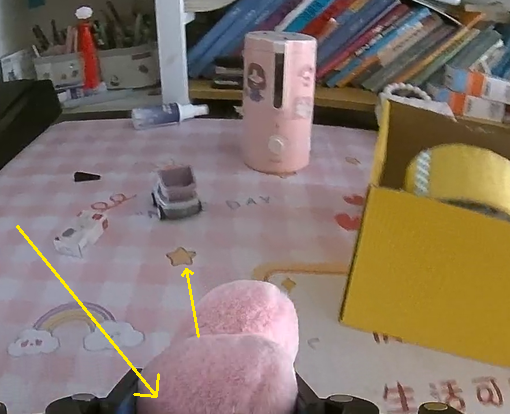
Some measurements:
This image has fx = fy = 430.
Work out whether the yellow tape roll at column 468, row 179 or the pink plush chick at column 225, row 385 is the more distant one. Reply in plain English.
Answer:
Out of the yellow tape roll at column 468, row 179 and the pink plush chick at column 225, row 385, the one further from the camera is the yellow tape roll.
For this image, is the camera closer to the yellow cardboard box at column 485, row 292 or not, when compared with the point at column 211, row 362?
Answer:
no
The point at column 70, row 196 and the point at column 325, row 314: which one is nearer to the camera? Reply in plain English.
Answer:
Of the two, the point at column 70, row 196 and the point at column 325, row 314, the one nearest the camera is the point at column 325, row 314.
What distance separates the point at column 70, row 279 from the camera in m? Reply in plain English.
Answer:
The camera is separated from the point at column 70, row 279 by 0.345 m.
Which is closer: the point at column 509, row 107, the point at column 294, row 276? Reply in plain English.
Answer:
Checking the point at column 509, row 107 against the point at column 294, row 276, the one with less depth is the point at column 294, row 276.
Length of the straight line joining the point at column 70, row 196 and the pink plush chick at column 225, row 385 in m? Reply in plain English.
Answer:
Going straight from the point at column 70, row 196 to the pink plush chick at column 225, row 385 covers 0.427 m.
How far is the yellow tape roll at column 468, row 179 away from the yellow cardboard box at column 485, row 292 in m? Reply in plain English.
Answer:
Measured in 3D, the distance from the yellow tape roll at column 468, row 179 to the yellow cardboard box at column 485, row 292 is 0.078 m.
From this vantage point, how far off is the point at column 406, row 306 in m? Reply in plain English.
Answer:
The camera is separated from the point at column 406, row 306 by 0.288 m.
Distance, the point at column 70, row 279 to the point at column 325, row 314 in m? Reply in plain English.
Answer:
The 3D distance between the point at column 70, row 279 and the point at column 325, row 314 comes to 0.217 m.
